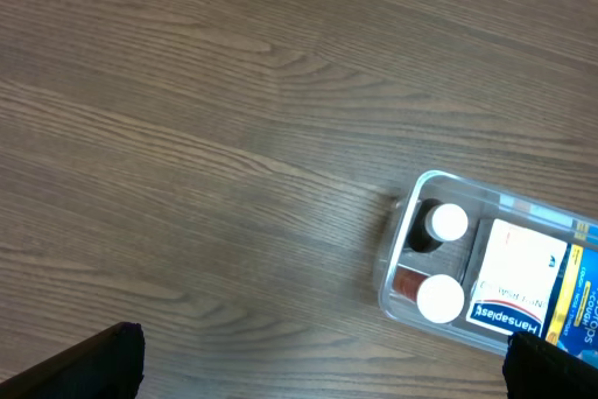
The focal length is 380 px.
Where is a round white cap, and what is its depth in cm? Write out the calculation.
Position in the image: (440, 299)
Edges: (416, 298), (464, 298)
Size in pixels = 464 − 416 = 48 px
Physical size ≈ 3.5 cm
Distance from the camera = focal length × physical size ÷ size in pixels = 380 × 3.5 ÷ 48 = 27.7 cm
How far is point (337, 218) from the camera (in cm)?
41.0
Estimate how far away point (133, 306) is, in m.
0.39
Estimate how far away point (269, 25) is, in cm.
41.7
